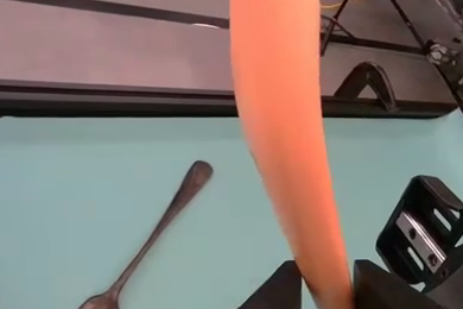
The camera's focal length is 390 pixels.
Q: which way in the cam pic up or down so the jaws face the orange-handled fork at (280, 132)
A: up
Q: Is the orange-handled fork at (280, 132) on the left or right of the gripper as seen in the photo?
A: left
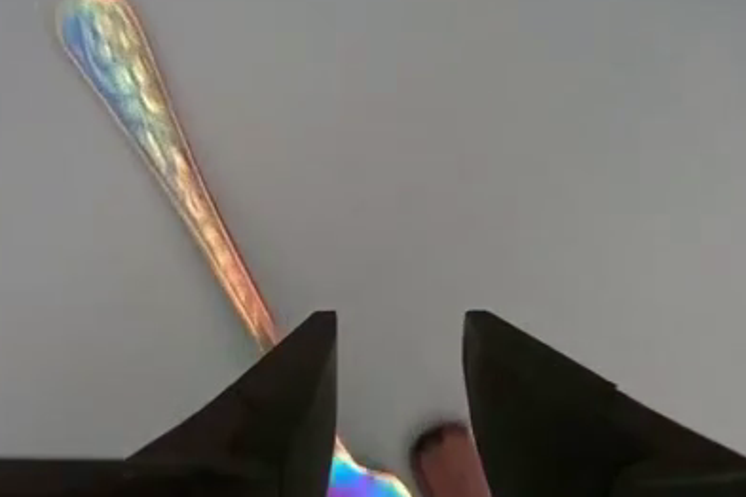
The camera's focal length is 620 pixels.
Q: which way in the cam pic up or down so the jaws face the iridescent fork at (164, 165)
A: up
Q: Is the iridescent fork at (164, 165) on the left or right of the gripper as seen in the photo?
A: left
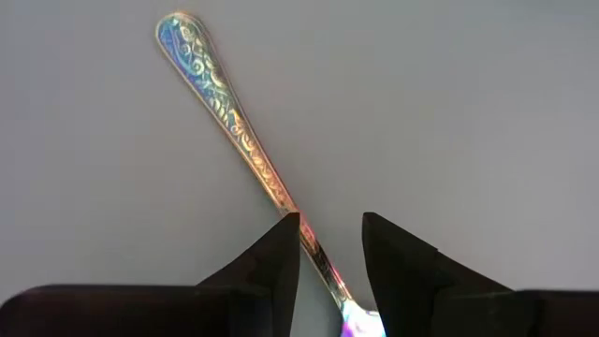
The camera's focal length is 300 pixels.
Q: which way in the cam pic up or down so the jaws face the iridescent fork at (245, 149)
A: up
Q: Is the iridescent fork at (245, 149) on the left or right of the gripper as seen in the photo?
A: left
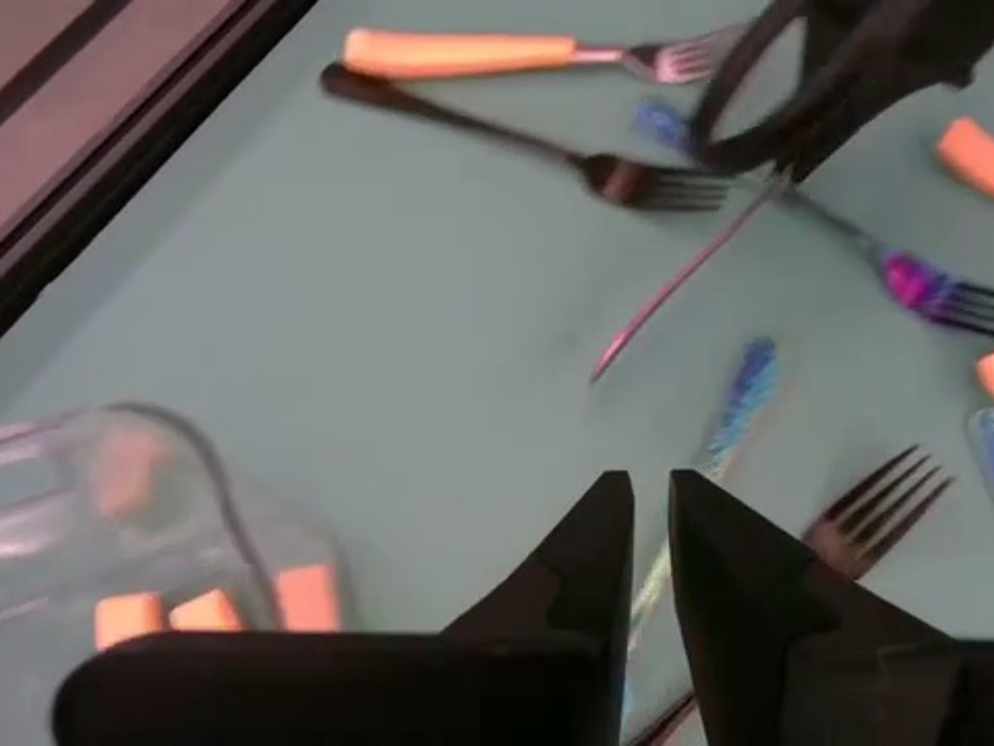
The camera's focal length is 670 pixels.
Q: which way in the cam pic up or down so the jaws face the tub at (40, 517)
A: down
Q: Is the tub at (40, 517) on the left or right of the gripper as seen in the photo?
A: left
